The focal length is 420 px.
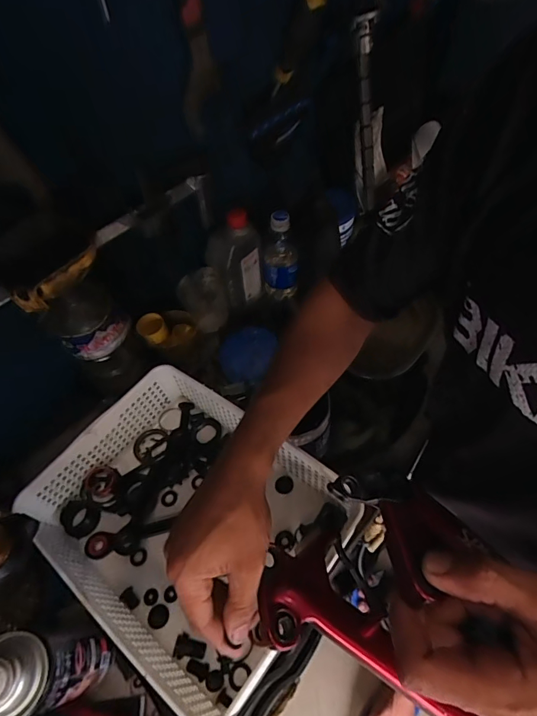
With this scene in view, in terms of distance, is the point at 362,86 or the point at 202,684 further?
the point at 362,86

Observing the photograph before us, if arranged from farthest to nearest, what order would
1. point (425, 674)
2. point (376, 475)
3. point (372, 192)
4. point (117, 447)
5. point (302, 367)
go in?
point (372, 192), point (117, 447), point (302, 367), point (376, 475), point (425, 674)

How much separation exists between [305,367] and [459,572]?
21.6 cm

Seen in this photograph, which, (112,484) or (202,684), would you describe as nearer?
(202,684)

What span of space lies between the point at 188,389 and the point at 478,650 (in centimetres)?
44.9

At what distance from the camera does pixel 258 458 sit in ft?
1.095

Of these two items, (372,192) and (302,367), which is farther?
(372,192)

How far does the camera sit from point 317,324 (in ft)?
1.328

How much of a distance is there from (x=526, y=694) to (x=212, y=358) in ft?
1.835

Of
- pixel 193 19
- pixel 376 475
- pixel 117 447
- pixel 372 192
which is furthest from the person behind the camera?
pixel 372 192

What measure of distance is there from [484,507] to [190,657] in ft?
1.077

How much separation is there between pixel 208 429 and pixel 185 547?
279mm

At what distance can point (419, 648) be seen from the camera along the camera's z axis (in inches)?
7.94

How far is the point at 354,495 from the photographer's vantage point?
0.241m

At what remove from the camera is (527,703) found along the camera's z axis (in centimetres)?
17.7

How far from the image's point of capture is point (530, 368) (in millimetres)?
242

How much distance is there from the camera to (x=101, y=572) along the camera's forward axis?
0.499m

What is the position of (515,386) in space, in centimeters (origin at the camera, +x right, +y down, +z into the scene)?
(15.7, 1.8, 25.9)

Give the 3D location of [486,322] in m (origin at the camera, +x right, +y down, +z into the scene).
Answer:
(0.145, -0.023, 0.271)

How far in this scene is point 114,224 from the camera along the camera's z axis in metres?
0.499

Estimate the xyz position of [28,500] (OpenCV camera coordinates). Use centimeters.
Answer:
(-28.0, 16.6, 50.1)

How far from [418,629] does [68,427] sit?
54.4 cm

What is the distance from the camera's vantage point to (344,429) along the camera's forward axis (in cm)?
57.3
